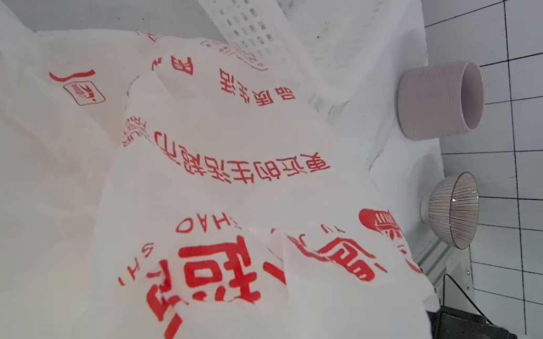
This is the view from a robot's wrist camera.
the spot at <402, 135> distance from viewpoint (cm): 56.3
distance camera to the spot at <209, 7> (cm): 30.4
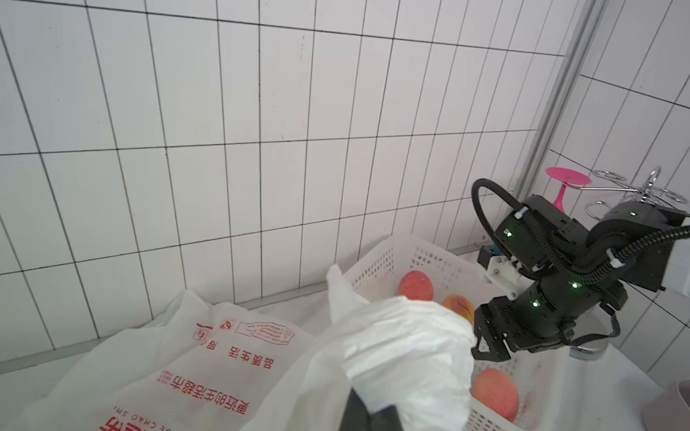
the spot at <477, 26> distance from viewpoint (cm): 60.5
distance camera to the spot at <85, 411> (cm): 46.2
